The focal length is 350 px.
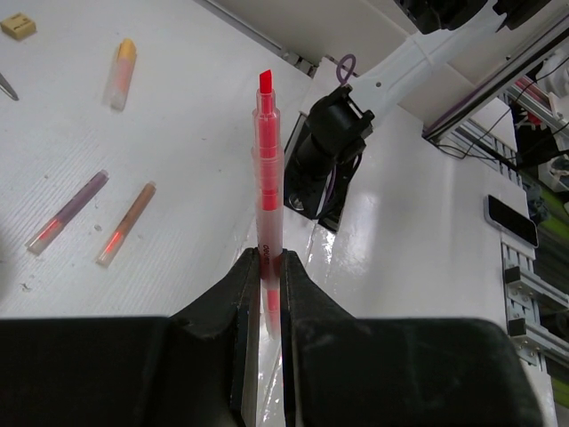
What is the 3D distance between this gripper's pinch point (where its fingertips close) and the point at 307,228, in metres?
0.371

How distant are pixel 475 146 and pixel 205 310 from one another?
0.925 m

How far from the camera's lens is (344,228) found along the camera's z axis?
55.2 cm

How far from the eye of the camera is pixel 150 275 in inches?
15.53

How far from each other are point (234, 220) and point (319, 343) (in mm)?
447

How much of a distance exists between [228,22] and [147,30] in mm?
177

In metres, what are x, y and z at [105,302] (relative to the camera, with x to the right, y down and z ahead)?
(-0.191, 0.088, 0.363)

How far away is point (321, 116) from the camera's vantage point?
18.11 inches

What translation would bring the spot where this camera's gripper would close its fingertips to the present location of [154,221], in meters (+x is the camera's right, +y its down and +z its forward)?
(-0.156, -0.013, 0.274)

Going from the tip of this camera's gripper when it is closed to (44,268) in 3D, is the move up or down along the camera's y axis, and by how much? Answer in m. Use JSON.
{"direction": "down", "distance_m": 0.035}

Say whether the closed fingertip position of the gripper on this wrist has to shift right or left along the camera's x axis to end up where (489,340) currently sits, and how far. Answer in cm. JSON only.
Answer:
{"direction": "right", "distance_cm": 2.6}

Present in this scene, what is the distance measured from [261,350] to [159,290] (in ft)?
1.063

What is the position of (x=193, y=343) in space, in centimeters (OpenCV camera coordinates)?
(-1.2, 1.6, 4.3)

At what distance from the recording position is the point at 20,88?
42.1 cm

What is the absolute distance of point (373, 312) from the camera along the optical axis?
1.665 feet

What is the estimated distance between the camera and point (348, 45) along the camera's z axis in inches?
27.33

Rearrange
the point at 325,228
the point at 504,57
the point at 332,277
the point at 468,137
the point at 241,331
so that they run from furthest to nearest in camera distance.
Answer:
the point at 468,137 > the point at 504,57 > the point at 325,228 > the point at 332,277 > the point at 241,331

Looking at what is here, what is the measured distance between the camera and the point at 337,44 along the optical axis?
0.698 meters

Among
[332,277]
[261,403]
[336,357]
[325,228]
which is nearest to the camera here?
[336,357]

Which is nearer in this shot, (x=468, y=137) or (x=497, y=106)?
(x=468, y=137)

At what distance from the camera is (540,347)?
0.613m

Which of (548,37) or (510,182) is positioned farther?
(510,182)

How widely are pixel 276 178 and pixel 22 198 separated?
1.264 feet

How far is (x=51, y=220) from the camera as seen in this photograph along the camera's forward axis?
37.3 centimetres

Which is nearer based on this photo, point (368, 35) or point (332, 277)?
point (332, 277)

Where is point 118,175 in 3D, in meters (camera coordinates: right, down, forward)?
(-0.208, -0.053, 0.428)

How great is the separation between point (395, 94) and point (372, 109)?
0.106 feet
